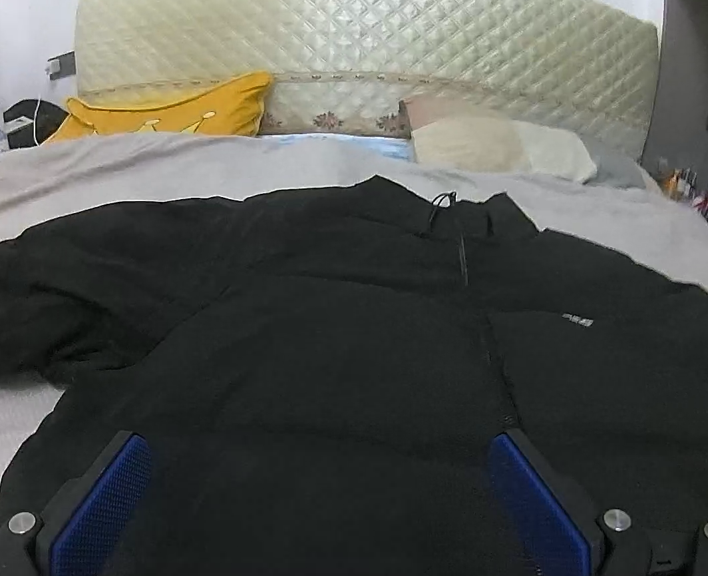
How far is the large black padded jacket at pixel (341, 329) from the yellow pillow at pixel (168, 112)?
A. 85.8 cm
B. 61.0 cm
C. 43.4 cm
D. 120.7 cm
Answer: A.
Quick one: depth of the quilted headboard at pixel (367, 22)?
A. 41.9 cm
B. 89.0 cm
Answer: B.
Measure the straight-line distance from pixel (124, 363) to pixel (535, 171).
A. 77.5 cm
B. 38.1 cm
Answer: A.
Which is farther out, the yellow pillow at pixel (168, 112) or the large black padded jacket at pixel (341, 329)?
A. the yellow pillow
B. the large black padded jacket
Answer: A.
